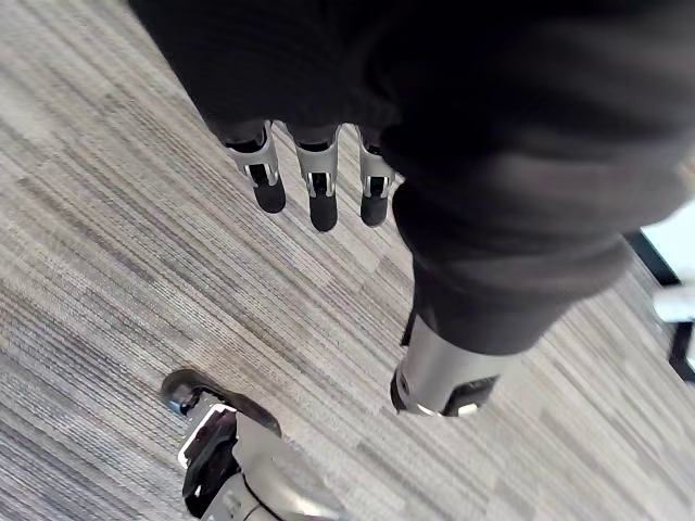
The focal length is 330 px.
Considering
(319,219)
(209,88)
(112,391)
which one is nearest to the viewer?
(209,88)

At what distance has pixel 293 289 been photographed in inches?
22.57

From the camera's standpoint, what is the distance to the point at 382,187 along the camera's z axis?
181mm

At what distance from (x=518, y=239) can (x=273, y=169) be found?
0.13 meters

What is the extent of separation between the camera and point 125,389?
1.568 feet

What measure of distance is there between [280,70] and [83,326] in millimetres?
562

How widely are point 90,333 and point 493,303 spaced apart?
57.8 centimetres

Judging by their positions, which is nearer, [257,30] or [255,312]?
[257,30]

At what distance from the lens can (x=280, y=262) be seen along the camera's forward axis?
570 mm

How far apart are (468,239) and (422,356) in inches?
2.04

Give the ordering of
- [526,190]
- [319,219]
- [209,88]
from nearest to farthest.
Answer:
[526,190] → [209,88] → [319,219]

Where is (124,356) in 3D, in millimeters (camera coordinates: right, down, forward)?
(-341, 126, 483)

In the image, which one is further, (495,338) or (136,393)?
(136,393)

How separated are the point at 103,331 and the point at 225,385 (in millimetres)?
190

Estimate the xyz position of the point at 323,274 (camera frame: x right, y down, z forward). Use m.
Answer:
(-0.061, 0.006, 0.593)

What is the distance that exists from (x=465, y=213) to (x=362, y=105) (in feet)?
0.11

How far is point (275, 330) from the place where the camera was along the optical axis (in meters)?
0.56

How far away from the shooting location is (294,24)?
60mm

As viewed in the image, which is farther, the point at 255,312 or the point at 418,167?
the point at 255,312

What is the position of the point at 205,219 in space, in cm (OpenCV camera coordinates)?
(-24.6, -8.3, 53.7)

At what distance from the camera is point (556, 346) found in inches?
31.87

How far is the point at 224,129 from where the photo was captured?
0.11m

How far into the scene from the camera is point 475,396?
0.11 m
